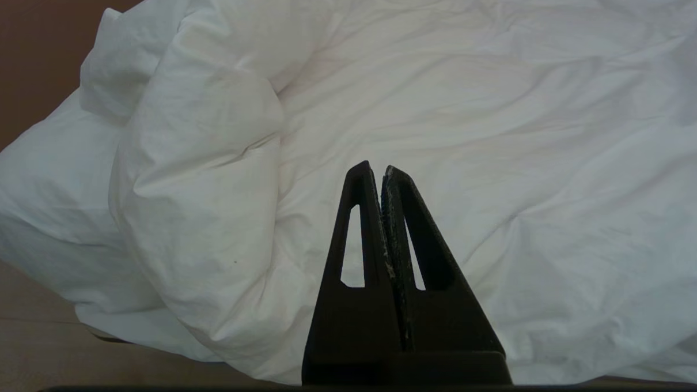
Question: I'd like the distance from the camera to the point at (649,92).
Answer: approximately 49.9 centimeters

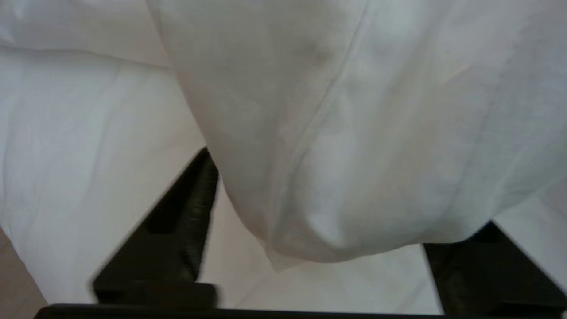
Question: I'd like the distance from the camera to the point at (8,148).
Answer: approximately 23.2 centimeters

